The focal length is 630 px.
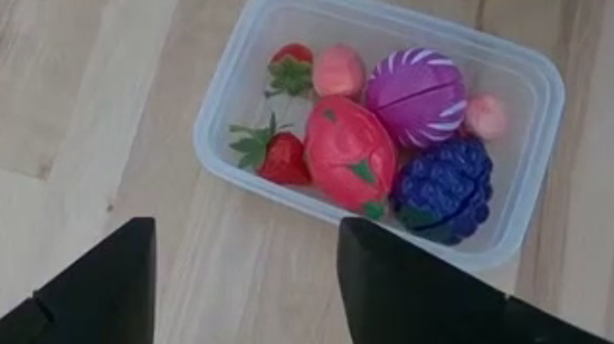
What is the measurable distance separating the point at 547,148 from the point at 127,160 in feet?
0.764

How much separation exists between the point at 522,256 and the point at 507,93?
0.300ft

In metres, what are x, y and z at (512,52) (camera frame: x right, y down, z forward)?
(0.105, -0.063, 0.345)

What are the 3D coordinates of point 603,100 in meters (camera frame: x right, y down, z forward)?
(0.169, -0.042, 0.396)

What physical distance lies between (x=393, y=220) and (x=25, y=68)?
253mm

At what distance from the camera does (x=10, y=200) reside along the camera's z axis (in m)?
0.368

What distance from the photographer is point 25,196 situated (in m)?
0.369

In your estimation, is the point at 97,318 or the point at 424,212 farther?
the point at 424,212

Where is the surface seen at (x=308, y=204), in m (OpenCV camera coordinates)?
(-0.001, 0.016, 0.323)

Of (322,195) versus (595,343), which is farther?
(322,195)

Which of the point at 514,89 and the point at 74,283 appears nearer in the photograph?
the point at 74,283

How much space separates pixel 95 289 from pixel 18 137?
346mm

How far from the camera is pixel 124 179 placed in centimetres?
37.4

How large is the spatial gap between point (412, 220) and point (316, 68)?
104mm

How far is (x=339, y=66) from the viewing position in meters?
0.362

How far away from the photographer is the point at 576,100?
0.395m

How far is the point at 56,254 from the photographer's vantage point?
1.190ft

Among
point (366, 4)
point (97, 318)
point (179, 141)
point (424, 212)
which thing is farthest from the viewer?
point (179, 141)

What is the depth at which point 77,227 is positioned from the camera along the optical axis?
14.44 inches

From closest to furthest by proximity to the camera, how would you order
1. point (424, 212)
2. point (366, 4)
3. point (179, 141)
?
point (424, 212), point (366, 4), point (179, 141)

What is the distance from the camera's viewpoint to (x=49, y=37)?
0.394m

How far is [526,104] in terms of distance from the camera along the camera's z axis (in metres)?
0.366

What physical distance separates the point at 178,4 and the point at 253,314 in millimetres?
204
